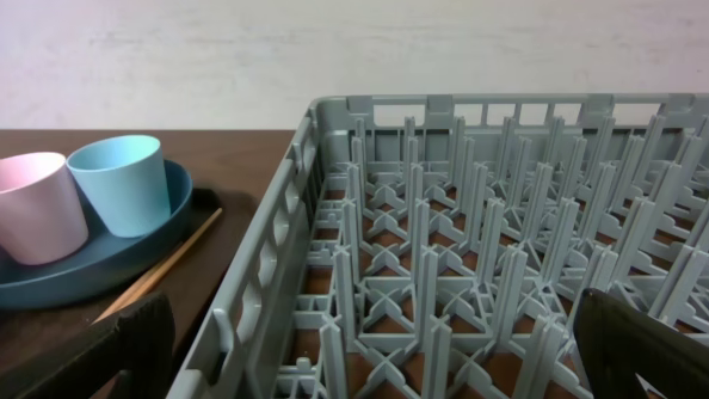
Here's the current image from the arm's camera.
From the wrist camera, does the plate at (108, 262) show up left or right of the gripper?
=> left
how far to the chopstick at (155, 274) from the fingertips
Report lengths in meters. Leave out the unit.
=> 0.307
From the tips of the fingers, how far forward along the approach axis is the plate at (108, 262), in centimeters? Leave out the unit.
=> 16.5
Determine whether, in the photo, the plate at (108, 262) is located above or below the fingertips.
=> Above
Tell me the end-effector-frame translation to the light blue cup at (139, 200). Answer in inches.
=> left: 8.7, down: 3.5 and forward: 9.5
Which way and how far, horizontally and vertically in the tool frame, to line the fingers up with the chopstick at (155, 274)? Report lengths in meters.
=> left: 0.193 and down: 0.138
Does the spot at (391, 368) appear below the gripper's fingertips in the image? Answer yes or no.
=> Yes
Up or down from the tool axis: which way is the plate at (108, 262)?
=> down
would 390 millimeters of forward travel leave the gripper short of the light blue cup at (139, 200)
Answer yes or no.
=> No
